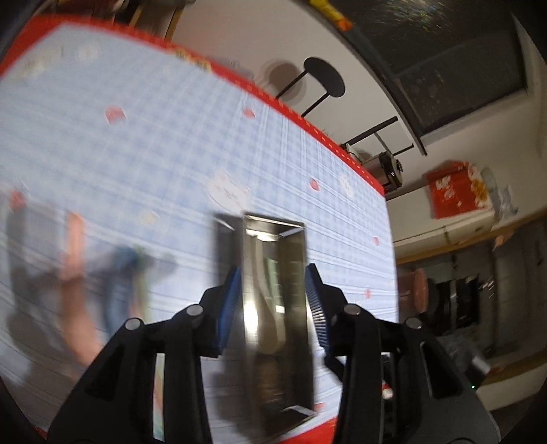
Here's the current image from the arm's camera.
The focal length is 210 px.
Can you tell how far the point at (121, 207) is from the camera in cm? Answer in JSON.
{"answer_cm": 17.7}

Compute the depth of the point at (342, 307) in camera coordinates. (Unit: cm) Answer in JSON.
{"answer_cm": 8.2}

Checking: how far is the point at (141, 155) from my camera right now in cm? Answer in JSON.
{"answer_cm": 20.3}

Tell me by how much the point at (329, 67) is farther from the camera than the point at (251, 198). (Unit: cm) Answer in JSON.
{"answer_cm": 46.3}

